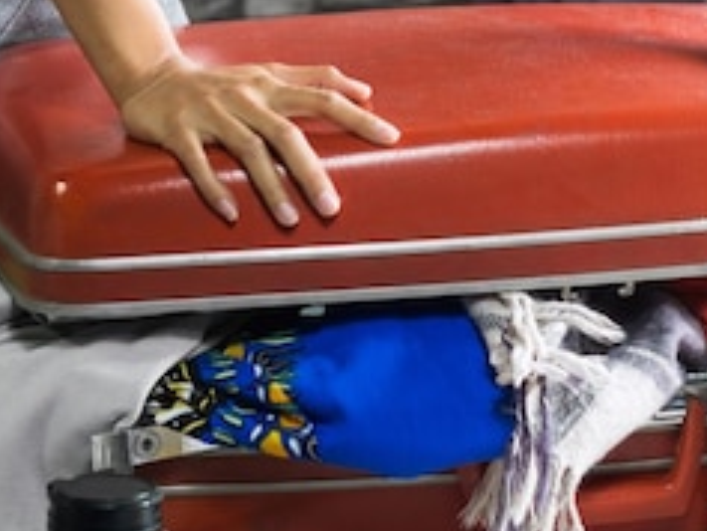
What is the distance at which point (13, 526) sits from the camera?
1.45 metres

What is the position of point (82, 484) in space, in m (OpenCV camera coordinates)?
(-0.14, 0.11, 1.32)

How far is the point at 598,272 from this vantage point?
1445mm

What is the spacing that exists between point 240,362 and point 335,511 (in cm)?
11

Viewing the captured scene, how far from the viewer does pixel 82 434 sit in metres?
1.43

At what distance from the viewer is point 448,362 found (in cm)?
141

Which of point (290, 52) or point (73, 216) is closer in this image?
point (73, 216)

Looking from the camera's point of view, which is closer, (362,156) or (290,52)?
(362,156)

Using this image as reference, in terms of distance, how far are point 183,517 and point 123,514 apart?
162 mm

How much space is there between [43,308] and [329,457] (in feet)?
0.59

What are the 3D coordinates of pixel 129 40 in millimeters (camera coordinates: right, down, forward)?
(-129, -130, 1467)

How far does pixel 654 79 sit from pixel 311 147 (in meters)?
0.24

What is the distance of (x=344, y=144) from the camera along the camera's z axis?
4.63 ft

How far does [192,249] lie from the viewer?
1.40 metres

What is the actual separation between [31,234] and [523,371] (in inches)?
11.2

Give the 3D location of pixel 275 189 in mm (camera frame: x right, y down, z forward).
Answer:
(-42, -42, 1382)

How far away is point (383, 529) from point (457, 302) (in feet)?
0.46

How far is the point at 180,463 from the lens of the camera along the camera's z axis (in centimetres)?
145

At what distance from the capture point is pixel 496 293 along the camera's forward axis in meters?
1.44

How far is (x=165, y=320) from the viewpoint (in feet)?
4.78
